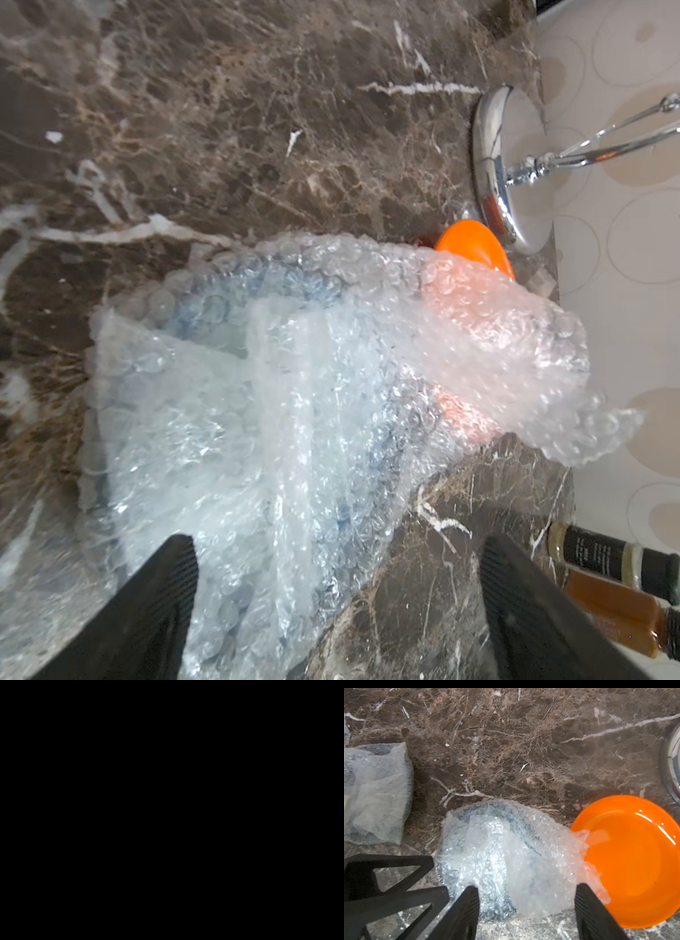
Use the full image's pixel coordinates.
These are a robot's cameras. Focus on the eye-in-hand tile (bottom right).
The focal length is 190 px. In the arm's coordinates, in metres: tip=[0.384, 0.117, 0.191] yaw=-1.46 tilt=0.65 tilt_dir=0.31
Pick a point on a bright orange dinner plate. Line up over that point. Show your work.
Bright orange dinner plate: at (642, 862)
Spot straight below the gripper: (545, 849)
Gap right in the image ≈ 0.129 m
Gap up in the image ≈ -0.013 m
Image right, in the arm's axes = (cos(yaw), sin(yaw)) = (cos(-1.46), sin(-1.46)) = (0.111, -0.994)
Image up, in the arm's axes = (-sin(yaw), cos(yaw)) = (0.994, 0.111)
Move = gap right × image right + gap up × image up = 0.129 × (0.111, -0.994) + (-0.013) × (0.994, 0.111) = (0.001, -0.130) m
Goal = tip + move = (0.384, 0.117) + (0.001, -0.130) = (0.385, -0.013) m
Length of the move = √(0.001² + (-0.130)²) = 0.130 m
Lined up to begin with (within 0.02 m)? 0.130 ≥ 0.02, so no
